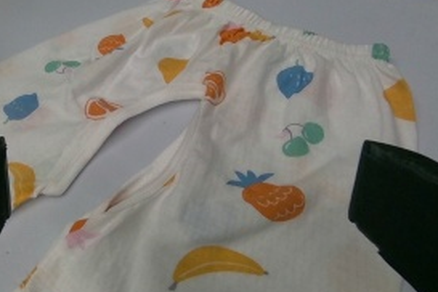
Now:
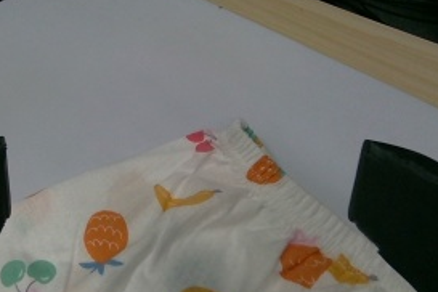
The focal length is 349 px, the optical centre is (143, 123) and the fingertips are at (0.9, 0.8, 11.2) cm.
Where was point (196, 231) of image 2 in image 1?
[170, 34]
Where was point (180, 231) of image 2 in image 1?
[159, 33]
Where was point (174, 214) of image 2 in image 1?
[155, 27]
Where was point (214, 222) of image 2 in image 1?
[180, 27]
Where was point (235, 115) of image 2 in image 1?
out of view
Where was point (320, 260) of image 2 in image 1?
[243, 32]
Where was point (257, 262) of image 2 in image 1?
[206, 40]
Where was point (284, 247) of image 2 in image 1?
[222, 30]
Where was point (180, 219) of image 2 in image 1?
[159, 28]
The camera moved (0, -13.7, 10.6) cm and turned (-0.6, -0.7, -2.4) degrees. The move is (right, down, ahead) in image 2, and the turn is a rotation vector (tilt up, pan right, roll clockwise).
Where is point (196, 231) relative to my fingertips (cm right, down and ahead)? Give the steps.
Same point in image 1: (170, 34)
Lens distortion: small
With the camera's turn undone = (170, 34) rotated by (0.6, 0.7, 2.4) degrees = (178, 31)
Shift in y = 31 - 231 = -200 px
Pixels from centre = 31 - 123 = -92 px
Depth = (focal length * move down - pixels from centre * move ahead) / shift = (349 * (-13.7) - (-92) * 10.6) / (-200) = (-4781.3 - (-975.2)) / (-200) = -3806.1 / (-200) = 19.0 cm
Right of the camera = (x - centre x) * depth / focal length = (196 - 143) * 19.0 / 349 = 2.9 cm
Down from the camera = (y - centre y) * depth / focal length = (231 - 123) * 19.0 / 349 = 5.9 cm
From the fingertips = (right, down, depth) - fingertips = (2.9, 5.9, 19.0) - (0.9, 0.8, 11.2) = (2.0, 5.1, 7.8) cm
Between the fingers? no
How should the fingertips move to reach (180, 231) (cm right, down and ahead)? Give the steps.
Same point in image 1: (159, 33)
Lens distortion: small
With the camera's turn undone = (159, 33) rotated by (0.6, 0.7, 2.4) degrees = (167, 30)
Shift in y = 30 - 231 = -201 px
Pixels from centre = 30 - 123 = -93 px
Depth = (focal length * move down - pixels from centre * move ahead) / shift = (349 * (-13.7) - (-93) * 10.6) / (-201) = (-4781.3 - (-985.8)) / (-201) = -3795.5 / (-201) = 18.9 cm
Right of the camera = (x - centre x) * depth / focal length = (180 - 143) * 18.9 / 349 = 2.0 cm
Down from the camera = (y - centre y) * depth / focal length = (231 - 123) * 18.9 / 349 = 5.8 cm
From the fingertips = (right, down, depth) - fingertips = (2.0, 5.8, 18.9) - (0.9, 0.8, 11.2) = (1.1, 5.0, 7.7) cm
Between the fingers? no
